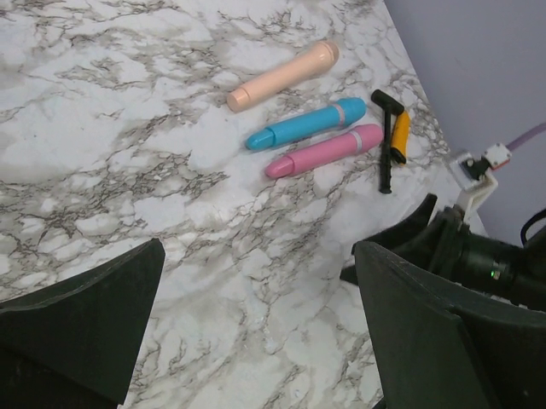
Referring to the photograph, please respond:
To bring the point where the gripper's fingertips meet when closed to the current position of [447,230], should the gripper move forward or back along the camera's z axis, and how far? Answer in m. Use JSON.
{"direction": "forward", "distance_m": 0.150}

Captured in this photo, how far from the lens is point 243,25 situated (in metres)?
0.521

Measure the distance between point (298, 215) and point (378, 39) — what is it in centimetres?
47.5

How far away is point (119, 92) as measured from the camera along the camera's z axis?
1.290 ft

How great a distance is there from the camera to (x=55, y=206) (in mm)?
331

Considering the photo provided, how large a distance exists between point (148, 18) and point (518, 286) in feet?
1.738

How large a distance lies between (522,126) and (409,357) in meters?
0.764

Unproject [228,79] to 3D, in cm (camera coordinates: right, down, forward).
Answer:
(-6.8, -18.6, 48.0)

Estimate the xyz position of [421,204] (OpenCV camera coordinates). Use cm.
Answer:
(17.8, -0.4, 40.4)

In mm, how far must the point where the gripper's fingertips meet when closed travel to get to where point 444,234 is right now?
219

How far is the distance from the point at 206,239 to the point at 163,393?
6.65 inches

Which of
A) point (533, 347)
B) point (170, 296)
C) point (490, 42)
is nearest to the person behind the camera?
point (533, 347)

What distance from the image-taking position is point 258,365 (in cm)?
39.9

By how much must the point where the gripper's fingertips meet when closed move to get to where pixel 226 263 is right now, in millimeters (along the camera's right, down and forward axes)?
(-53, 49, 260)

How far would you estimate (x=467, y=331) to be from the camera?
0.212 ft

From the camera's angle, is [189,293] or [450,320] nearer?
[450,320]

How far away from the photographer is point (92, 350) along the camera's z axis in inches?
3.60

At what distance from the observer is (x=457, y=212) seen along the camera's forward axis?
0.331 meters

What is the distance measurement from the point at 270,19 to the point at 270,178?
287 mm

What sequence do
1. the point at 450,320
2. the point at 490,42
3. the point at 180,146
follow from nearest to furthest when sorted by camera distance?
the point at 450,320, the point at 180,146, the point at 490,42

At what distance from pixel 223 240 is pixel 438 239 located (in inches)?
9.51

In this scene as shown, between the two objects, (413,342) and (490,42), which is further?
(490,42)

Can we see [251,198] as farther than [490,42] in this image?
No

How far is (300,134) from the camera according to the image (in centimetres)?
49.1

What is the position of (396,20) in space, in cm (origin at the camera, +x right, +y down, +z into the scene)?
(28.8, -44.8, 78.9)

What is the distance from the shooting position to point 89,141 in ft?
1.190

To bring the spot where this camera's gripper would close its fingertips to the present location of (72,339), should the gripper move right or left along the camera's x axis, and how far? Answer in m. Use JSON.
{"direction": "left", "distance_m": 0.044}
